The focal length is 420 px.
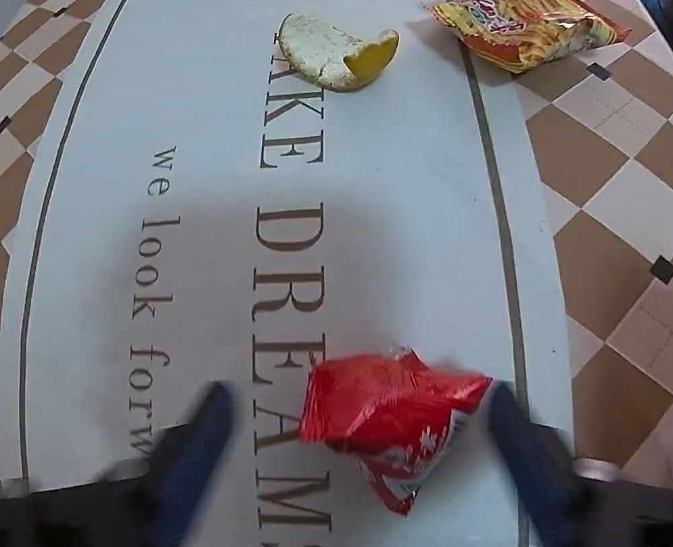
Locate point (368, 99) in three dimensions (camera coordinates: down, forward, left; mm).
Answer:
(-78, 175, -14)

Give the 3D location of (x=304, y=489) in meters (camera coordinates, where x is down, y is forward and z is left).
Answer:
(0.076, 0.132, 0.012)

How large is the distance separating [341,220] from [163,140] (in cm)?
9.6

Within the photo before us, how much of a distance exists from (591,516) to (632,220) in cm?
14.4

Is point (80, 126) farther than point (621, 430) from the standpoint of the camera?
Yes

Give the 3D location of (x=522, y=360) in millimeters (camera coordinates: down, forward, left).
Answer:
(32, 139, -68)

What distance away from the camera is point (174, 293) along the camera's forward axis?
155mm

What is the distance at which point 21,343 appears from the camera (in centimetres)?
15.3

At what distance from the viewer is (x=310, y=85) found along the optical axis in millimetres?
179

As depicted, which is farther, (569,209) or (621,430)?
(569,209)

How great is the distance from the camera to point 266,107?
177 mm

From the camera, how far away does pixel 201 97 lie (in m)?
0.182

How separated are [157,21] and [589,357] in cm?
29.0

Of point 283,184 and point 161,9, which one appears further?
point 161,9

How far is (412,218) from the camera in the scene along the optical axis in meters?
0.157

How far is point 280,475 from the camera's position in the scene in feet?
0.438

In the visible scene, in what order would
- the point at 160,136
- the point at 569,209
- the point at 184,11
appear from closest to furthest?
the point at 569,209 → the point at 160,136 → the point at 184,11

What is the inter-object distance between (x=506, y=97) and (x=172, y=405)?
0.197 metres

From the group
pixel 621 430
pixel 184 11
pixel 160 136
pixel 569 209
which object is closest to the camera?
pixel 621 430

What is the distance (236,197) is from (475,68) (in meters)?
0.130

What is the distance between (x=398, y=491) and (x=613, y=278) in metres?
0.121

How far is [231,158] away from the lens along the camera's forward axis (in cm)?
17.0

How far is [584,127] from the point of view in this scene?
166 millimetres
